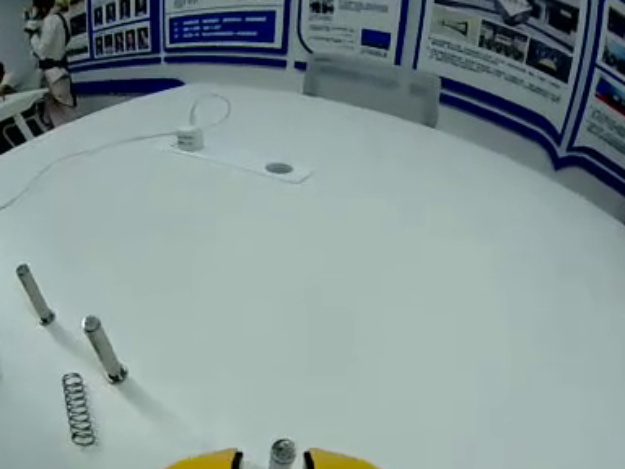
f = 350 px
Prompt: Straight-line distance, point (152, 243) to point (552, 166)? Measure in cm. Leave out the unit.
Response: 212.0

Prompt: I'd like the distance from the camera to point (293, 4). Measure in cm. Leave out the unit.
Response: 187.1

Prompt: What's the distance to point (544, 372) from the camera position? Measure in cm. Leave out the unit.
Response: 24.6

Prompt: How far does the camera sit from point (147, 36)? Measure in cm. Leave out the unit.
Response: 242.3

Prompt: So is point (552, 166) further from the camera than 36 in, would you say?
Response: yes

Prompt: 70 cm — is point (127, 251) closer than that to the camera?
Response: yes

